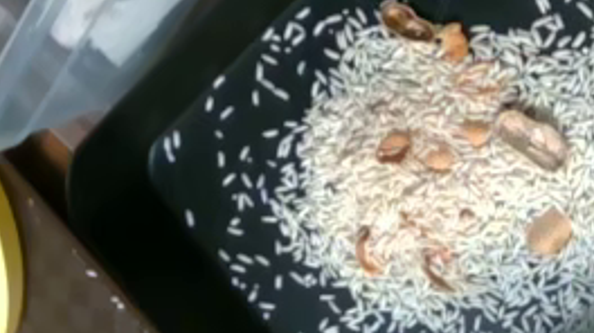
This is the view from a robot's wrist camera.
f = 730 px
Taking the spot at pixel (417, 115) as the reference, how far behind it is the spot at pixel (178, 145) in depth?
5.0 cm
When you look at this picture and think about how far things are from the camera, which would you say is nearer, the spot at pixel (424, 93) or the spot at pixel (12, 293)?
The spot at pixel (424, 93)
Is the spot at pixel (448, 16) nearer than 33 cm to the camera or not? True or false?
True
Depth of the spot at pixel (460, 271) from the viewer?
27.3 cm
How far does the camera sit from the spot at pixel (61, 298)?
36.0 cm
